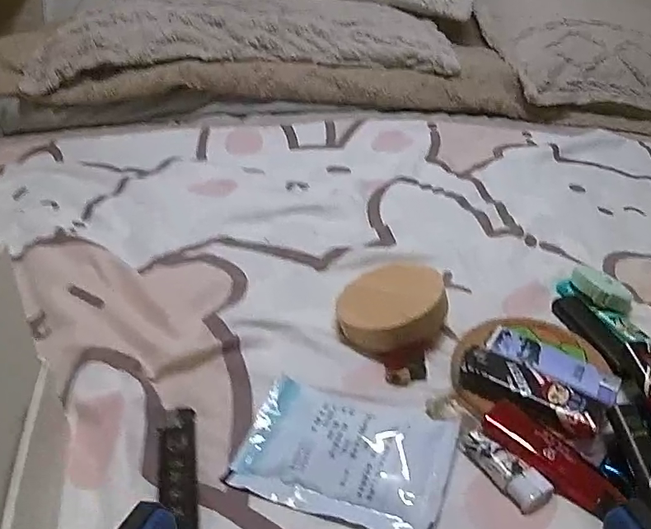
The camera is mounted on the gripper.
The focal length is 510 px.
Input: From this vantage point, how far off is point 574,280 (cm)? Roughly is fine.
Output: About 33 centimeters.
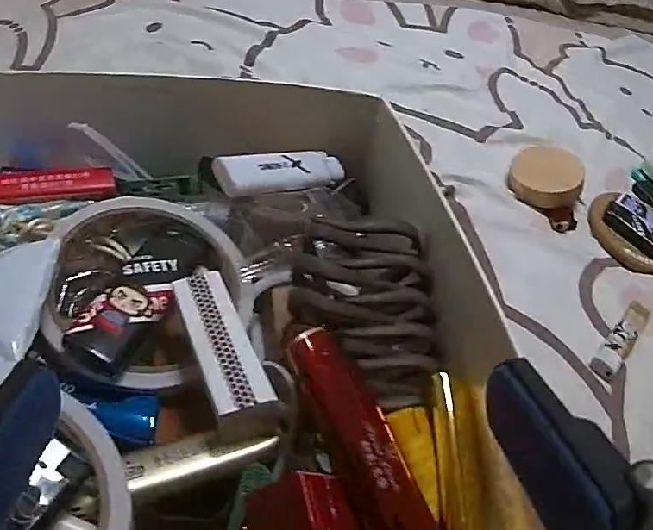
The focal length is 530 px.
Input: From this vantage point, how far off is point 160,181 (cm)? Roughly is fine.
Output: About 25 centimeters.
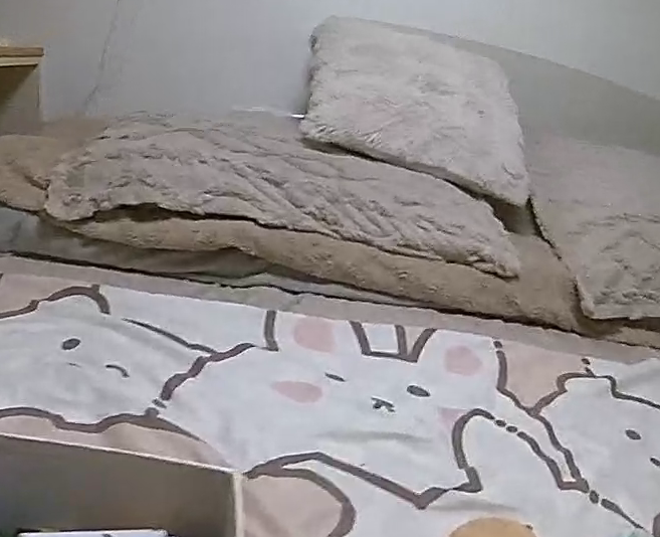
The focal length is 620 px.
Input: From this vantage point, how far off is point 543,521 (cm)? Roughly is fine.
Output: About 44 centimeters.
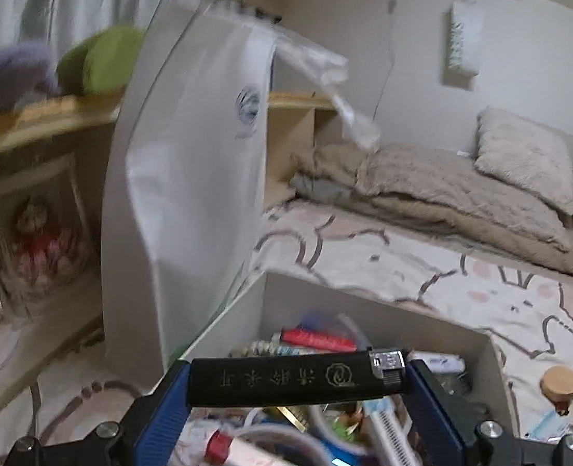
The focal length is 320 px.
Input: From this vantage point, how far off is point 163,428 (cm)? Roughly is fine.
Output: About 8 centimeters.
